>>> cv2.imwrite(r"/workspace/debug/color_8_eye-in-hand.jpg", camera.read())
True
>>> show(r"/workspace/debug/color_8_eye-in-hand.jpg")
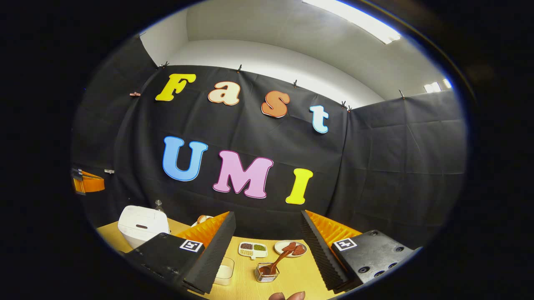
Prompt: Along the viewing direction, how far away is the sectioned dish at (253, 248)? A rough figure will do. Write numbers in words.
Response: Fifty-five centimetres.

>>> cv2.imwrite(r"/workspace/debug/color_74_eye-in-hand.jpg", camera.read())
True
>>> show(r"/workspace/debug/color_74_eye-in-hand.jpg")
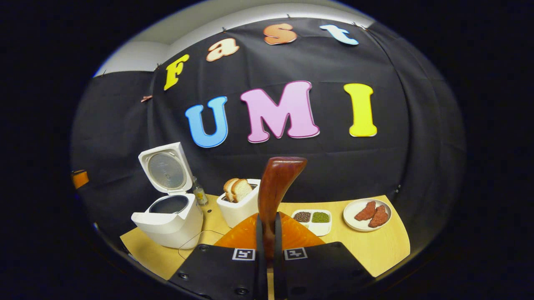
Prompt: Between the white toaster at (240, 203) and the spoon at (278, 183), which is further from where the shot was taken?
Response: The white toaster.

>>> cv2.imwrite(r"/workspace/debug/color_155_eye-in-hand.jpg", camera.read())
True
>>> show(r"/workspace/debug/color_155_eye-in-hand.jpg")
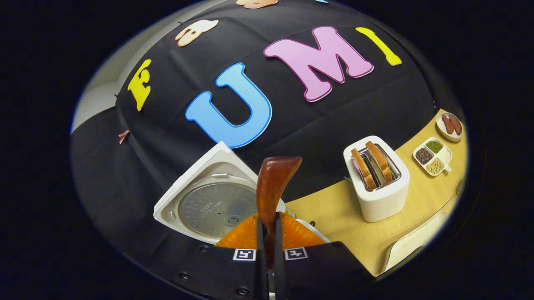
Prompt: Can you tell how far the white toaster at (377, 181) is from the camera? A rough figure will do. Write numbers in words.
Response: Twenty-one centimetres.

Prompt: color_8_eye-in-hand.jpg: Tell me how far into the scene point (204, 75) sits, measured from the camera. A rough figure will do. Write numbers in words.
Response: Eighty-three centimetres.

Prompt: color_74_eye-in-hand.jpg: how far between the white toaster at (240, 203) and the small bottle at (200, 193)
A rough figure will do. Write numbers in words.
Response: Thirty-six centimetres.

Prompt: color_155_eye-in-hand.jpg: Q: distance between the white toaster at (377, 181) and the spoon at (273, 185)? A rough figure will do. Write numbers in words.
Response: Twenty-six centimetres.

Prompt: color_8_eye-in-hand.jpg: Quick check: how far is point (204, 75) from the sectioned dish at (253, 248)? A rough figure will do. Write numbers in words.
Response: One hundred forty-one centimetres.

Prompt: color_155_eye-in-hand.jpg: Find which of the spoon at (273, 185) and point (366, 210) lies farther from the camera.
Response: Point (366, 210).

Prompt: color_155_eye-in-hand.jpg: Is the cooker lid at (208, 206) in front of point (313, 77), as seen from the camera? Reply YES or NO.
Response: YES.

